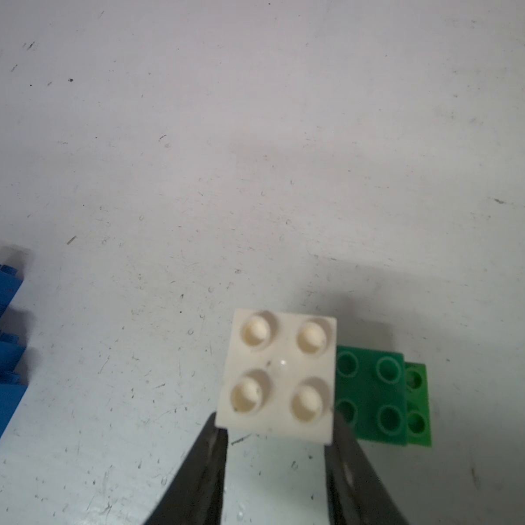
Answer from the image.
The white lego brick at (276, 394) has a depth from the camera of 8.3 cm.
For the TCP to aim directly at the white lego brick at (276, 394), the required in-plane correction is 0.0 cm left and 1.9 cm up.
